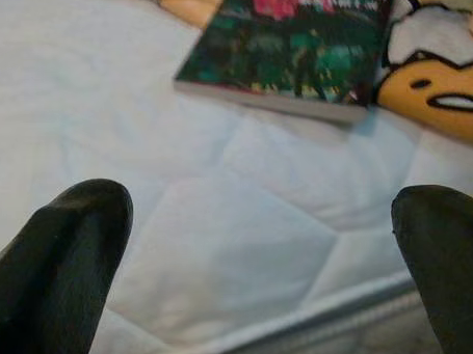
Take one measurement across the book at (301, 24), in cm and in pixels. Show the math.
Real size ≈ 13.3 cm
Edges: (219, 8), (384, 41)
Apparent size = √((384 - 219)² + (41 - 8)²) = 168 px
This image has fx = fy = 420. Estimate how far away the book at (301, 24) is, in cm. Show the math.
Depth = focal length × real size / apparent size = 420 × 13.3 / 168 = 33.2 cm
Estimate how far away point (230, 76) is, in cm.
29.8
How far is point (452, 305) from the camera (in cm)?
7.8
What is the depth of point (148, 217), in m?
0.259
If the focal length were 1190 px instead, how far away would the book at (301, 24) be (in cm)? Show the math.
Depth = focal length × real size / apparent size = 1190 × 13.3 / 168 = 94.2 cm
